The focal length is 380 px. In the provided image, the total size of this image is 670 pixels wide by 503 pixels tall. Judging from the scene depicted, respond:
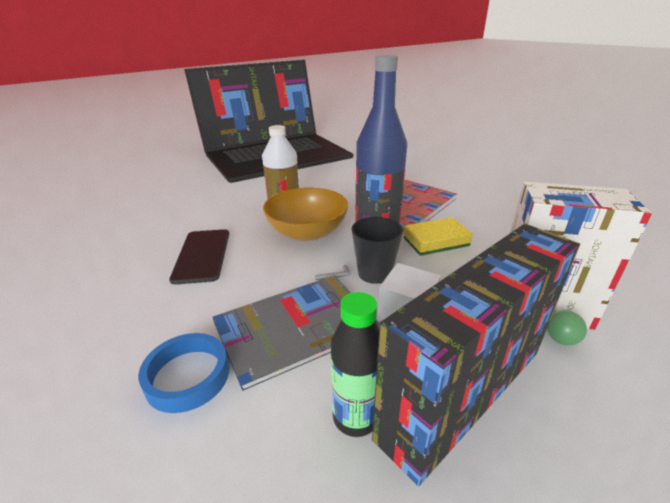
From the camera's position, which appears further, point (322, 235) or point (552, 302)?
point (322, 235)

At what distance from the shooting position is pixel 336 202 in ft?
2.41

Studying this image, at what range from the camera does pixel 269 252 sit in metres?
0.66

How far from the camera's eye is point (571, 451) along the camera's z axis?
1.182 ft

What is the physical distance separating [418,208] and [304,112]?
61.5 cm

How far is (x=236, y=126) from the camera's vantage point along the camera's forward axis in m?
1.11

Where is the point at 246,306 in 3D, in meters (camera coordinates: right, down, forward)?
(-0.123, 0.076, 0.528)

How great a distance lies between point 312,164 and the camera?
100.8 centimetres

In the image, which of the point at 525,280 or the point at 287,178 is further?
the point at 287,178

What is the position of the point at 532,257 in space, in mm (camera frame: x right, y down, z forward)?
(184, 6, 355)

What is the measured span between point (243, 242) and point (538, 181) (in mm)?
704

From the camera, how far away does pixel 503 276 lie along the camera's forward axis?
331mm

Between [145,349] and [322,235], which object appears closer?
[145,349]

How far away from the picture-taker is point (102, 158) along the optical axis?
109.3 centimetres

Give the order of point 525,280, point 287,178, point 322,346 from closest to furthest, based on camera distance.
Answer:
point 525,280 → point 322,346 → point 287,178

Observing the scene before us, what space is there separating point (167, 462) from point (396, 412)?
22.2 centimetres

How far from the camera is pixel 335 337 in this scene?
33.0 cm

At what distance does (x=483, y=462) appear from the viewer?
35.3cm

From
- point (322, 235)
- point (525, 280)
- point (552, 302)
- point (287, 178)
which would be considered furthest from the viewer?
point (287, 178)

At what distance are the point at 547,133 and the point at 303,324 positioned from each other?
3.771 feet

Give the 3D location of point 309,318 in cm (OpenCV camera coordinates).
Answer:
(-3.4, 8.9, 50.6)

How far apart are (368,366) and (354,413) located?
0.06 metres

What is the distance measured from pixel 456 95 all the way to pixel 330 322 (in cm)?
161.7
